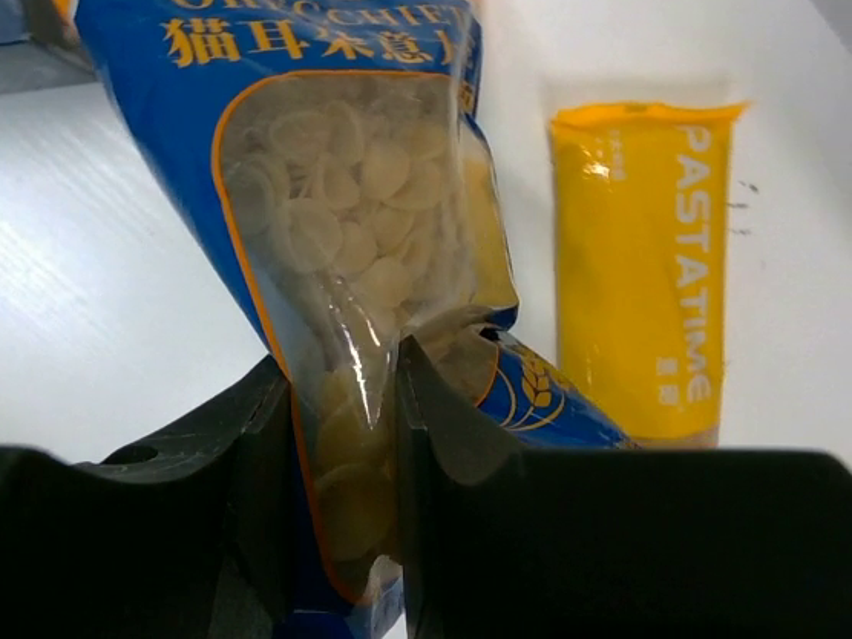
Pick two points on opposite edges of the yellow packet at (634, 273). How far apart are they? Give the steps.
Actual size ≈ 7.7 cm
Endpoints: (557, 272), (723, 275)
Size in pixels = √((723 − 557)² + (275 − 272)²) = 166 px
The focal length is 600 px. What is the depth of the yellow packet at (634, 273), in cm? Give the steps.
Distance from the camera = focal length × actual size ÷ size in pixels = 600 × 7.7 ÷ 166 = 27.8 cm
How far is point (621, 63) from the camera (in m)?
0.280
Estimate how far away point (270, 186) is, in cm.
12.8
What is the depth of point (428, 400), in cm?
9.8
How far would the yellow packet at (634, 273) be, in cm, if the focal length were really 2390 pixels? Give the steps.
Distance from the camera = focal length × actual size ÷ size in pixels = 2390 × 7.7 ÷ 166 = 110.9 cm
